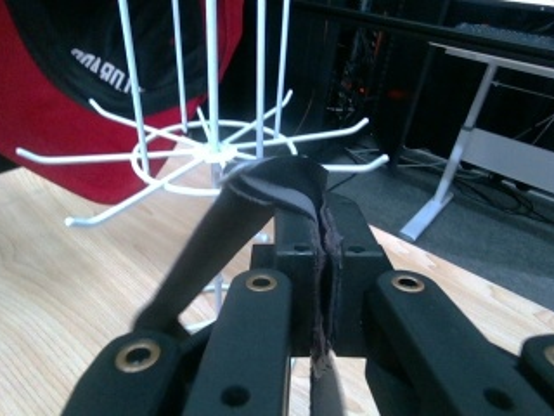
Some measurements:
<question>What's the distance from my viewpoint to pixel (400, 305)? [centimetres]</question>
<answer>6.6 centimetres.</answer>
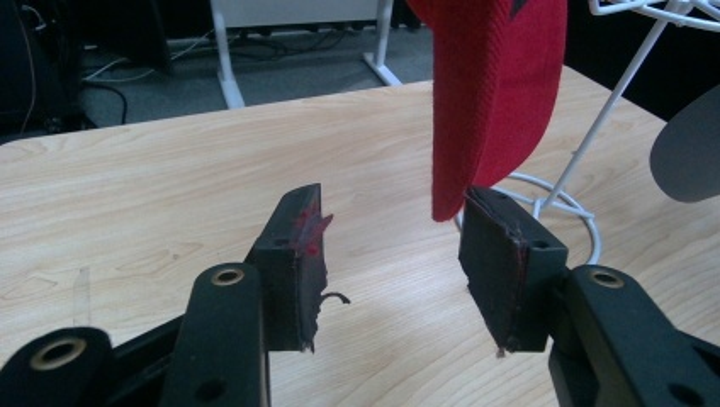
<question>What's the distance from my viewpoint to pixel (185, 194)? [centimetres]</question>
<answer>33.5 centimetres.</answer>
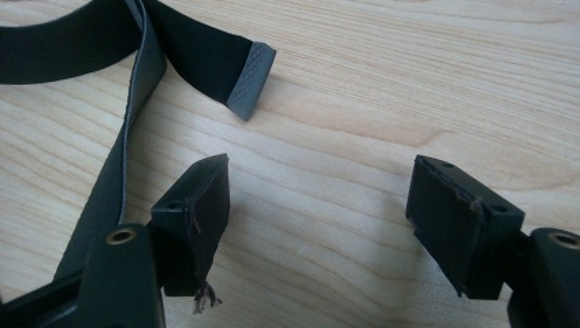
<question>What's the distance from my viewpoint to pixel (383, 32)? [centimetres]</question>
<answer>15.5 centimetres.</answer>
